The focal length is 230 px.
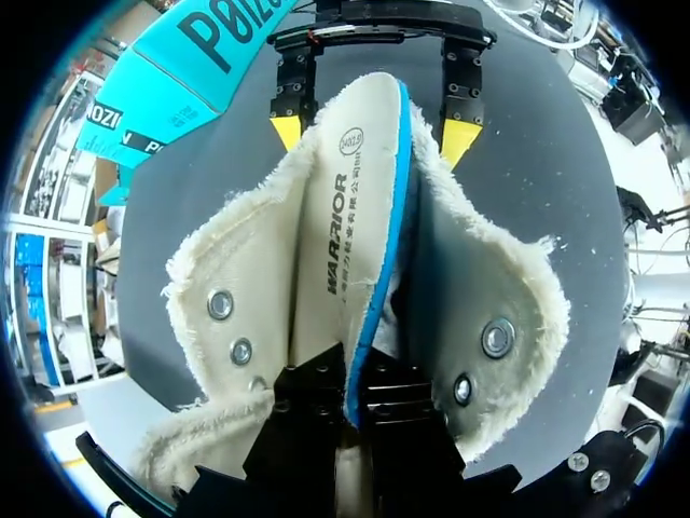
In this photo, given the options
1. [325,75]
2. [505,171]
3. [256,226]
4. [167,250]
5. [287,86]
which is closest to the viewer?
[256,226]

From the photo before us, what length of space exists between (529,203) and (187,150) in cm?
33.0

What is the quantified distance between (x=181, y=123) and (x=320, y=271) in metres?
0.270

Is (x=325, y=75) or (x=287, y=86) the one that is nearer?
(x=287, y=86)

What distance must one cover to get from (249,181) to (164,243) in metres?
0.128

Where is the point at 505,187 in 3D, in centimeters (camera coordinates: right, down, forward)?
(10.5, -5.3, 12.3)

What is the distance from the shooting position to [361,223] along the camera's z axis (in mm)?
87

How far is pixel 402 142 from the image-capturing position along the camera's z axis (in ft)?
0.245

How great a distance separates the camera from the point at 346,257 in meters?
0.093

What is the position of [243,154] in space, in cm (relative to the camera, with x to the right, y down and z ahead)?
(-9.4, -9.6, 16.5)

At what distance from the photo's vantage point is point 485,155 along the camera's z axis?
4.98 inches

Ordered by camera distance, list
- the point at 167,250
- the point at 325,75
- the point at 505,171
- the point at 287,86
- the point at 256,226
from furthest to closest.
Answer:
the point at 167,250
the point at 325,75
the point at 505,171
the point at 287,86
the point at 256,226

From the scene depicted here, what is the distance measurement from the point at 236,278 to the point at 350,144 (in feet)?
0.234

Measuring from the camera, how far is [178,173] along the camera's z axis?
0.185 meters

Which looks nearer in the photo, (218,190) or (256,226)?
(256,226)

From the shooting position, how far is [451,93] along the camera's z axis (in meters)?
0.087

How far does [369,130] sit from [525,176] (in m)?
0.124

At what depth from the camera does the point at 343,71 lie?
15.1cm

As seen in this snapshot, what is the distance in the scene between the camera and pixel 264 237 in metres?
0.083

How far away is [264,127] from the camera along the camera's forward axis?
0.532ft

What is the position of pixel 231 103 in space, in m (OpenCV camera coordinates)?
(-0.136, -0.183, 0.182)

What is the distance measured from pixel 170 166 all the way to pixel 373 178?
26.3cm

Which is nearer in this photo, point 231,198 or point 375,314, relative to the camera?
point 375,314
